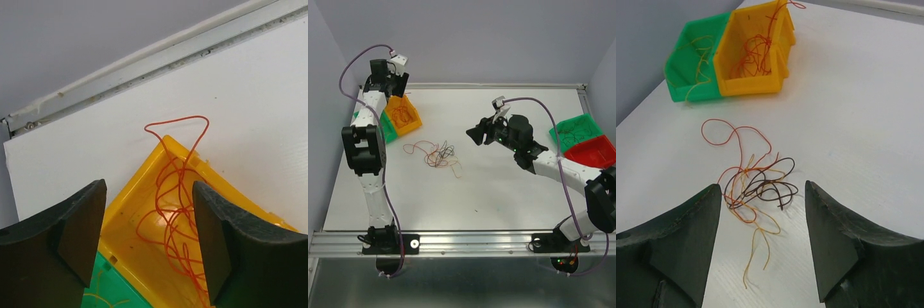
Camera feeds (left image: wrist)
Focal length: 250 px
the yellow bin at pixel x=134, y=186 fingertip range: 8 cm.
